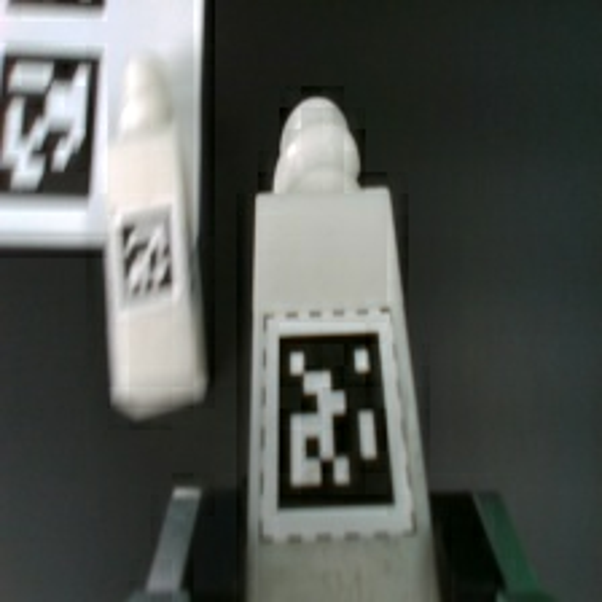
Prompt: Depth order question: does point (471, 162) come after point (87, 337) going away from the camera?
a. Yes b. No
Response: a. Yes

Prompt: Point (119, 170) vs point (374, 25), which is nearer the lens?
a. point (119, 170) b. point (374, 25)
Response: a. point (119, 170)

Prompt: How far from point (119, 170) is point (514, 345)?
a. 4 centimetres b. 9 centimetres c. 38 centimetres d. 18 centimetres
Response: d. 18 centimetres

Prompt: Need depth of point (514, 345) from the camera.
a. 12 centimetres b. 36 centimetres c. 20 centimetres d. 62 centimetres
Response: c. 20 centimetres

Prompt: Is point (14, 76) farther from the camera than point (79, 493), or is it the other way around?
a. point (14, 76) b. point (79, 493)
Response: a. point (14, 76)

Prompt: How distant is point (374, 25) from point (14, 76)?
a. 18 centimetres b. 9 centimetres c. 5 centimetres
Response: a. 18 centimetres

